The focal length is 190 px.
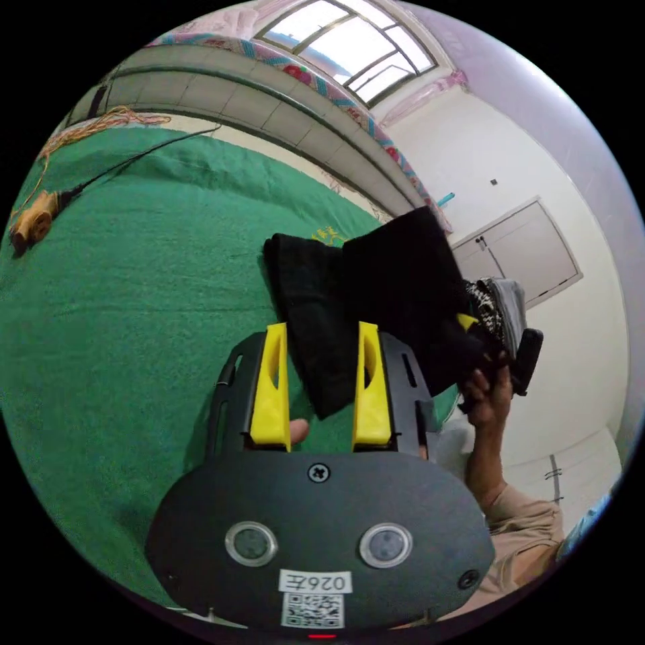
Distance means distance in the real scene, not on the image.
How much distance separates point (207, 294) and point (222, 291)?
1.7cm

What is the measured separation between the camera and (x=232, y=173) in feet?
0.836

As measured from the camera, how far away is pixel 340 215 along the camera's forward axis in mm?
458

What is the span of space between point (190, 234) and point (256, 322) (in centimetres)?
14.1

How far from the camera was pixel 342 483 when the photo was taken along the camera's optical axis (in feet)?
0.142

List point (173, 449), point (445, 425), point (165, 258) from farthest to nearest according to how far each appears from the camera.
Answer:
1. point (445, 425)
2. point (165, 258)
3. point (173, 449)

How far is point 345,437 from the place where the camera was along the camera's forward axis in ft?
0.695

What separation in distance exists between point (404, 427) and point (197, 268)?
0.743 ft

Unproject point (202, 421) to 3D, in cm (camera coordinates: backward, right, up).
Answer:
(-12.5, -10.1, -7.7)

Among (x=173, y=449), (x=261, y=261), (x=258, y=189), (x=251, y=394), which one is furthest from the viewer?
(x=258, y=189)

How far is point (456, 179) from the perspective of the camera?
1.777m

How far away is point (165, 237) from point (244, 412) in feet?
0.728

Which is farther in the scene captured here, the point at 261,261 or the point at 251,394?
the point at 261,261

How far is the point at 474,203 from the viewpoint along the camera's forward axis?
1.736 meters

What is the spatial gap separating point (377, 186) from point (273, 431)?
165.9 centimetres

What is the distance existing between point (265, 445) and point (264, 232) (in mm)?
288

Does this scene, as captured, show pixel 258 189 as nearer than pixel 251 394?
No

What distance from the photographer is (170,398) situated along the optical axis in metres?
0.115

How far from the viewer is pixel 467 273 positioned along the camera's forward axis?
2013 mm

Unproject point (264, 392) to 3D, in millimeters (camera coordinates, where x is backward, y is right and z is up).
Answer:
(-77, -26, -28)

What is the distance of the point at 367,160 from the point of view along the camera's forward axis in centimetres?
93.7

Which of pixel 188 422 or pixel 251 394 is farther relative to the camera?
pixel 188 422

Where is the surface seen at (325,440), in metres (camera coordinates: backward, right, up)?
(-0.195, 0.001, -0.128)
